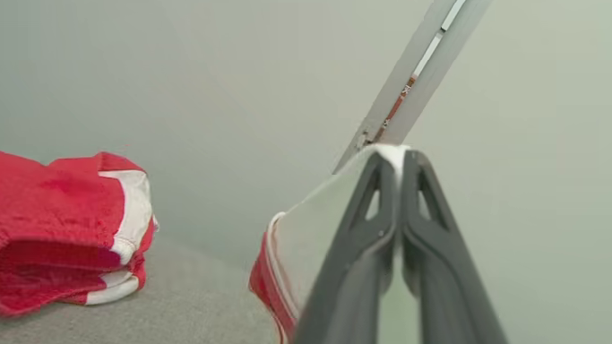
### The spot at pixel [259, 216] vs the spot at pixel [251, 22], which is nearer the lens?
spot at pixel [251, 22]

### What's the distance from my viewpoint to the spot at pixel [273, 133] (centimeters)? Just the number.
74.0

### Report the depth value at the spot at pixel [283, 144]. Answer in centimeters. Just the number.
74.6

